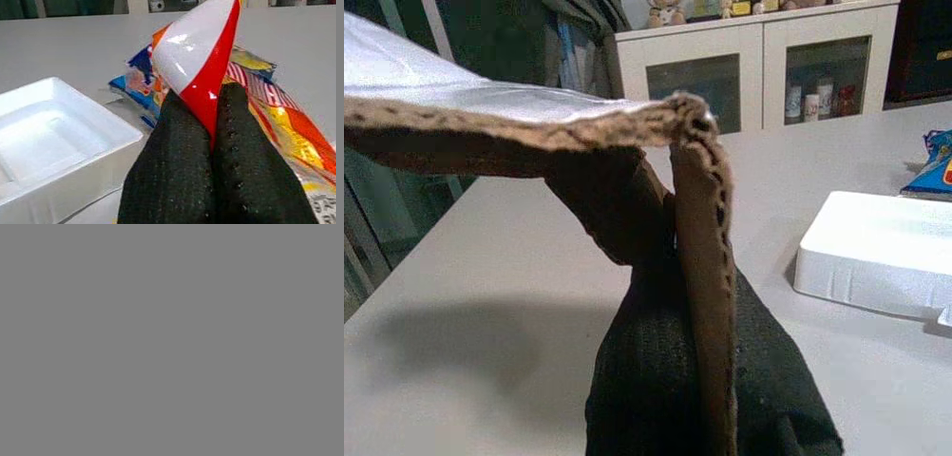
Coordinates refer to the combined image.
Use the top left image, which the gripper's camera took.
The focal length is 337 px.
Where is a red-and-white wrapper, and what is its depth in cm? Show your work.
Position in the image: (200, 54)
Edges: (152, 43), (228, 59)
Apparent span = √((228 − 152)² + (59 − 43)²) = 78 px
Real span ≈ 1.9 cm
Distance = focal length × real span ÷ apparent span = 337 × 1.9 ÷ 78 = 8.2 cm
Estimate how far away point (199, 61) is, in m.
0.076
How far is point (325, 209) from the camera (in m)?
0.099
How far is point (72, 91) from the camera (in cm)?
29.5
